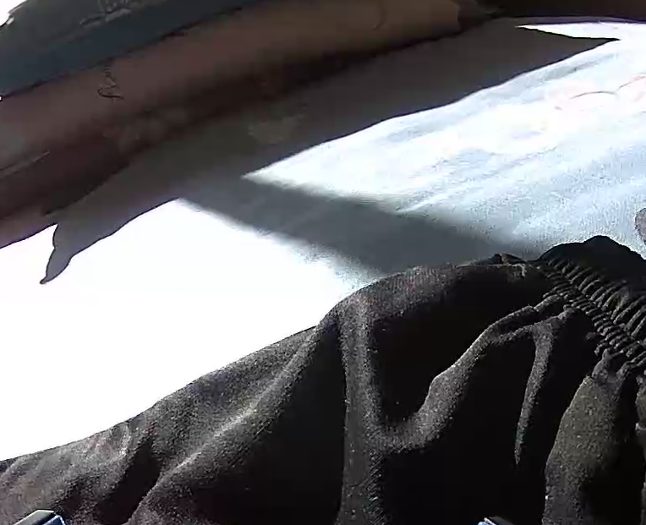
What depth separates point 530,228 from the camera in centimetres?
31.6

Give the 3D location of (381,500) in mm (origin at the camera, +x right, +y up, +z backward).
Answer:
(15, -59, -151)

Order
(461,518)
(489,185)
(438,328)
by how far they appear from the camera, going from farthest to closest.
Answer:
(489,185) > (438,328) > (461,518)

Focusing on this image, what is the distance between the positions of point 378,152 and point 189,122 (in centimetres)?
55.8

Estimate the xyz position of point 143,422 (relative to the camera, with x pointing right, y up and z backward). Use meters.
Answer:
(-0.071, -0.062, -0.238)

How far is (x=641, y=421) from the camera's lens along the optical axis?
5.18 inches

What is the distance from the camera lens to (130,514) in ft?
0.677

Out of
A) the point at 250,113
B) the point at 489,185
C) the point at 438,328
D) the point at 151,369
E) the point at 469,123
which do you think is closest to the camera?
the point at 438,328

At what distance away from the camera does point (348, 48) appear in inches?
39.40

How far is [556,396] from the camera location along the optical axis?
0.153 metres

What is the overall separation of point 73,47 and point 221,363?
0.802 metres

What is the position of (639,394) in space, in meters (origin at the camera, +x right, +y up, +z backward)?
(0.077, -0.029, -0.137)

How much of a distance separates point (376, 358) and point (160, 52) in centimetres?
89.3

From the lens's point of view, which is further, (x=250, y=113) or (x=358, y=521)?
(x=250, y=113)

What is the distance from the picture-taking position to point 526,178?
376 millimetres

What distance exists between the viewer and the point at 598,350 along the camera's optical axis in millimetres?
157

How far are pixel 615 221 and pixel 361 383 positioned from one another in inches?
7.53

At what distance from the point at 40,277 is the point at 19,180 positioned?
472mm

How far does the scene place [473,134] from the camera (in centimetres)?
49.1

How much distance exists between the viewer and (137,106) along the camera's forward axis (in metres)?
0.959

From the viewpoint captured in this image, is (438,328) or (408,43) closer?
(438,328)

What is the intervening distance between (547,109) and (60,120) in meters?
0.737
